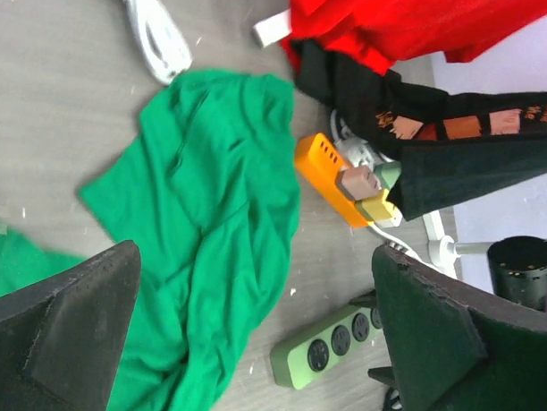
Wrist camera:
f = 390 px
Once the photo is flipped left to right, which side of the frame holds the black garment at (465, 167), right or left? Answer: Left.
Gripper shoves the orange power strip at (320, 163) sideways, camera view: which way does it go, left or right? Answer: Right.
